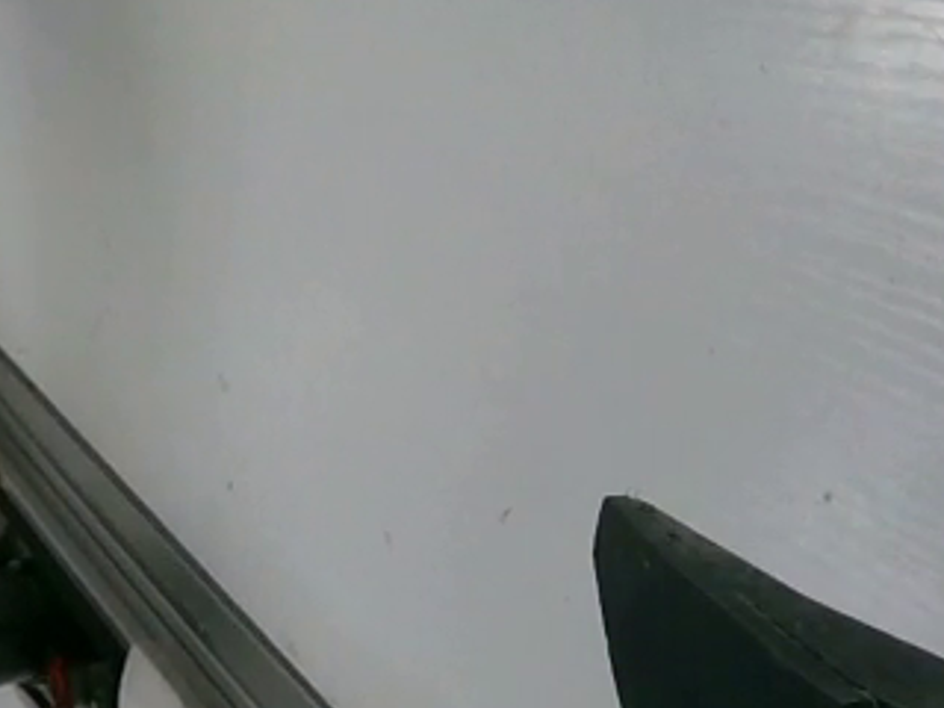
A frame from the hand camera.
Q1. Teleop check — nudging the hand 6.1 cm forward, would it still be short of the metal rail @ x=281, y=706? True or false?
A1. True

